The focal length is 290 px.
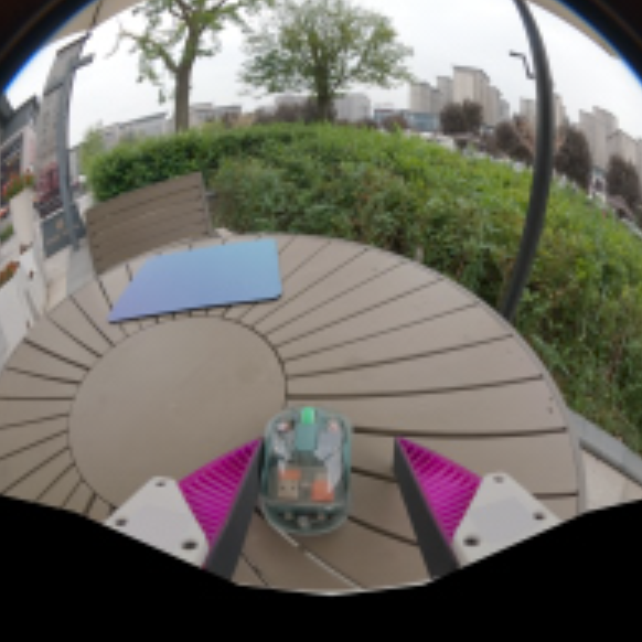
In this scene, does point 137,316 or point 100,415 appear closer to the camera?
point 100,415

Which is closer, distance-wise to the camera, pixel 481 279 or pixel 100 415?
pixel 100 415

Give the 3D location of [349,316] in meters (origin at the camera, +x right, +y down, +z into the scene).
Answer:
(0.033, -0.006, 0.336)

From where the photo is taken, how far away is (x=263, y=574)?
124mm

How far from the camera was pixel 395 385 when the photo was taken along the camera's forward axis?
9.91 inches

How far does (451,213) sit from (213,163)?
116.92 inches

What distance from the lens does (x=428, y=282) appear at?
401mm

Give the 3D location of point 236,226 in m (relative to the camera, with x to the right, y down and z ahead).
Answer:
(-0.796, -0.891, 2.550)

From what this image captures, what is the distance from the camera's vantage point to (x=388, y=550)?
5.36 inches

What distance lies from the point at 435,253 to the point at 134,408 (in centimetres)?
158.6

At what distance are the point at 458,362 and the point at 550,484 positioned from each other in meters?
0.161

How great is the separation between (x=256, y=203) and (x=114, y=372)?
238.3cm

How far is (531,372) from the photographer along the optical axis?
0.253 m

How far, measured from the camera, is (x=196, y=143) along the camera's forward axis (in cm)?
274.8

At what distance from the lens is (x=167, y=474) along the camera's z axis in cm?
17.7

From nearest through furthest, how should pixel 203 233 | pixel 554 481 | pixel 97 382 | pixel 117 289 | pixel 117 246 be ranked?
pixel 554 481
pixel 97 382
pixel 117 289
pixel 117 246
pixel 203 233

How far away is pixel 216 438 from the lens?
20.8cm

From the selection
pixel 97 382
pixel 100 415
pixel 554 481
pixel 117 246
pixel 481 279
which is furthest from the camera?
pixel 481 279

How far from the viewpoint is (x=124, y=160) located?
2.185 meters

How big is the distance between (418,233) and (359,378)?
1537 mm

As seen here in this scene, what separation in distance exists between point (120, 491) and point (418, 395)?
0.272 meters

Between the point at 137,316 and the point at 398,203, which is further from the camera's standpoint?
the point at 398,203

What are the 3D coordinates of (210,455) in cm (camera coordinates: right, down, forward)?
(-8.7, 10.3, 19.6)
